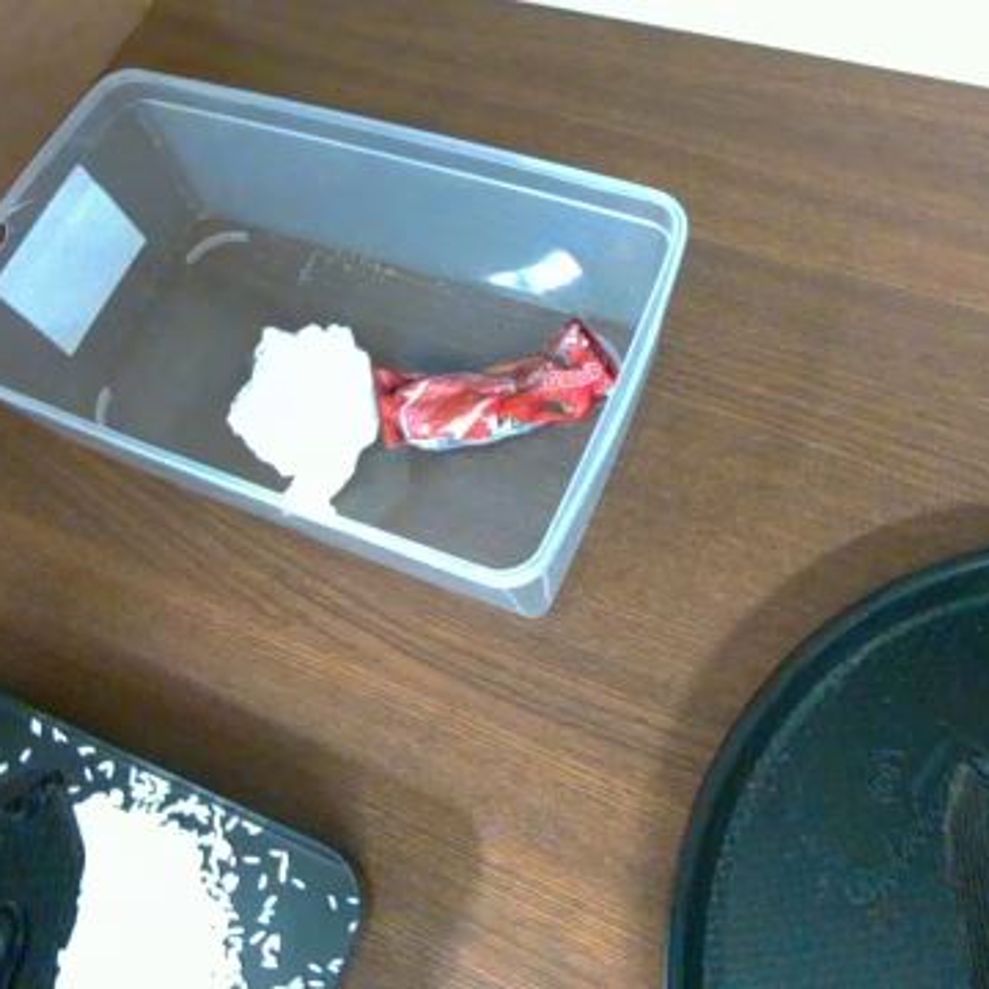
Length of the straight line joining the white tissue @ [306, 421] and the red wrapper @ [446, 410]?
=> About 7.1 cm
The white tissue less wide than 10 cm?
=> Yes
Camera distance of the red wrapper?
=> About 43.4 cm
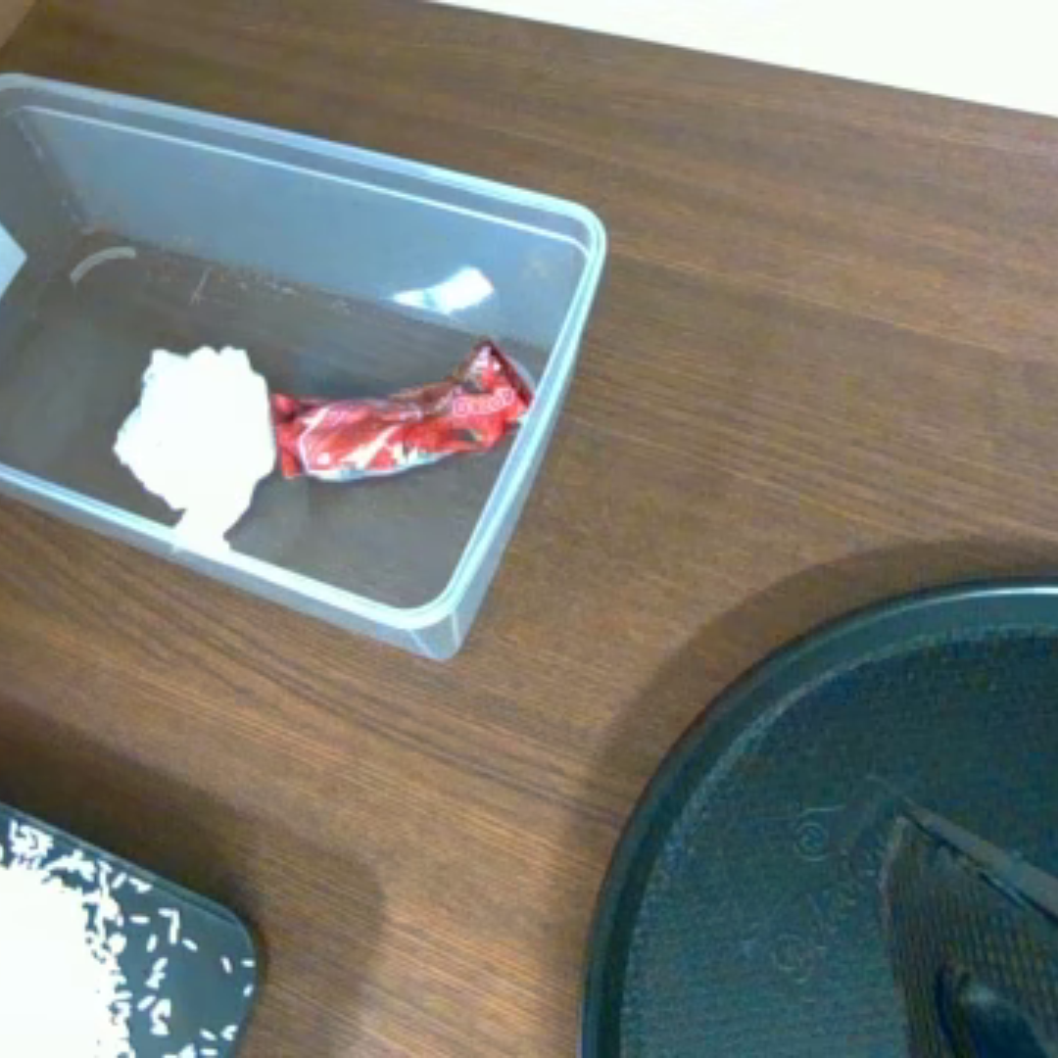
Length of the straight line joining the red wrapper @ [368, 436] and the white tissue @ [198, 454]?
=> About 8.1 cm
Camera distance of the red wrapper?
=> About 43.2 cm
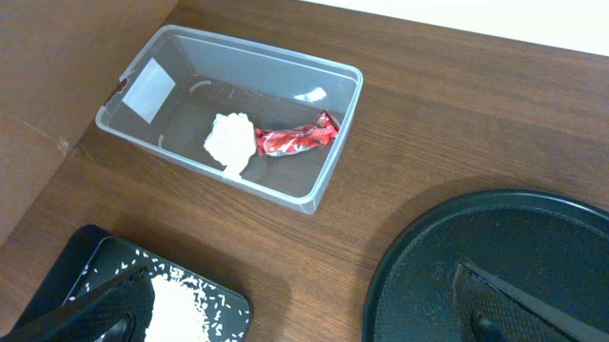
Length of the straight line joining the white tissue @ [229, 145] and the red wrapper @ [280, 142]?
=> About 7.4 cm
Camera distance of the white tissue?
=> About 44.4 cm
